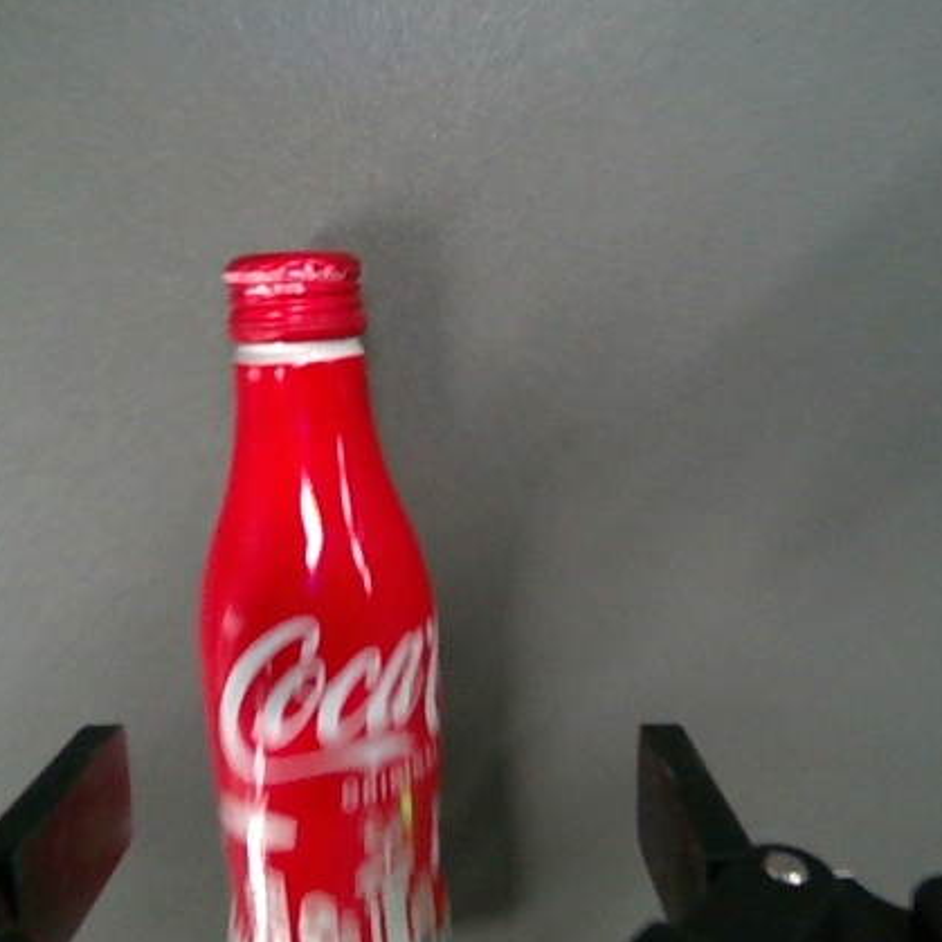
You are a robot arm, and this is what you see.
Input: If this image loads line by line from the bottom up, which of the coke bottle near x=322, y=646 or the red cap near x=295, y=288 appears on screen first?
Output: The coke bottle.
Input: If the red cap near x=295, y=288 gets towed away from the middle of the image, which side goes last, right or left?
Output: Right.
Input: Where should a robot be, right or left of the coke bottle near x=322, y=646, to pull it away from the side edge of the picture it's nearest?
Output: Right.
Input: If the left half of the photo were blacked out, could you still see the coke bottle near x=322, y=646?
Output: No.
